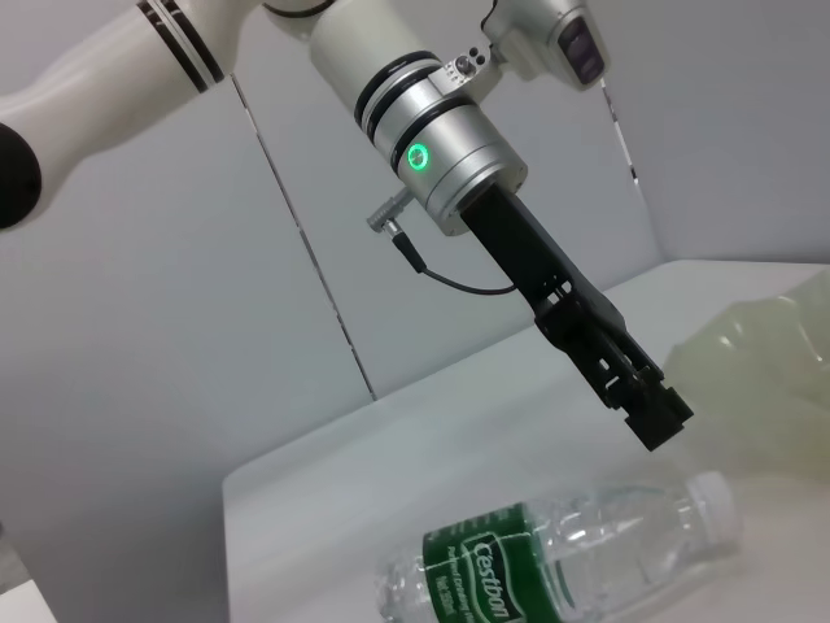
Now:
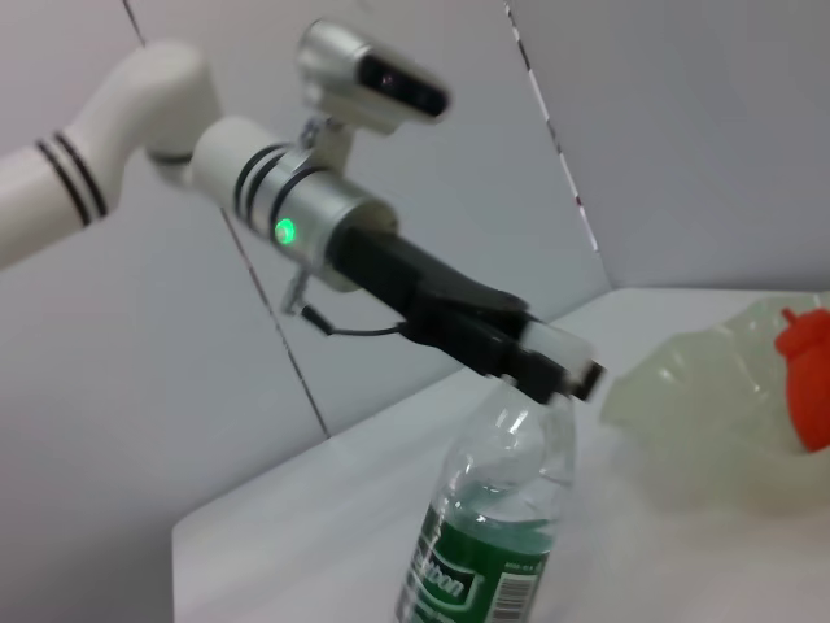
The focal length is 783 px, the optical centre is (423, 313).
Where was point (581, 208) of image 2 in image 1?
[635, 180]
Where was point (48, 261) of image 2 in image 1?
[107, 220]
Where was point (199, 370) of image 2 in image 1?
[250, 331]
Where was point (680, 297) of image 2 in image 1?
[736, 270]
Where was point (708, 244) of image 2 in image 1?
[768, 215]
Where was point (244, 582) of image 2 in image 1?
[296, 535]
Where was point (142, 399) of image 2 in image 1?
[195, 357]
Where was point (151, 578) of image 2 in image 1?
[201, 532]
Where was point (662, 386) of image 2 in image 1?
[721, 354]
